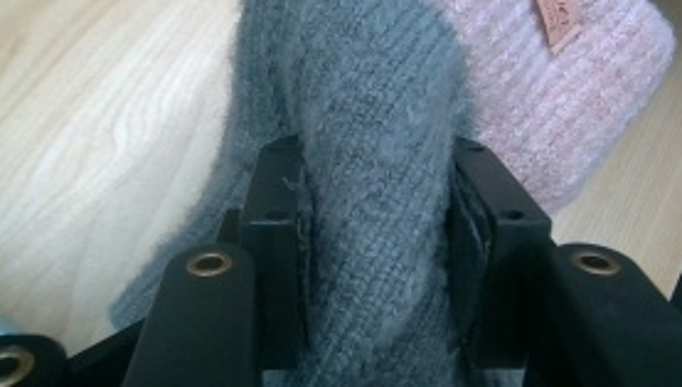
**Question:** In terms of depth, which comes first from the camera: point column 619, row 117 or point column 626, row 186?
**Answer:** point column 619, row 117

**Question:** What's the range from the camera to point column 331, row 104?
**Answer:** around 0.093 meters

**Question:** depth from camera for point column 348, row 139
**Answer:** around 0.091 meters

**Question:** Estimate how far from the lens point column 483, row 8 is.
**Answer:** around 0.105 meters

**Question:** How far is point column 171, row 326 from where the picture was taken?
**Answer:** around 0.062 meters

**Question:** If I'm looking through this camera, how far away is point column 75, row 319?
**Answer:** around 0.236 meters

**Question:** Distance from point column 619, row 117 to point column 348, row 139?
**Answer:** around 0.072 meters

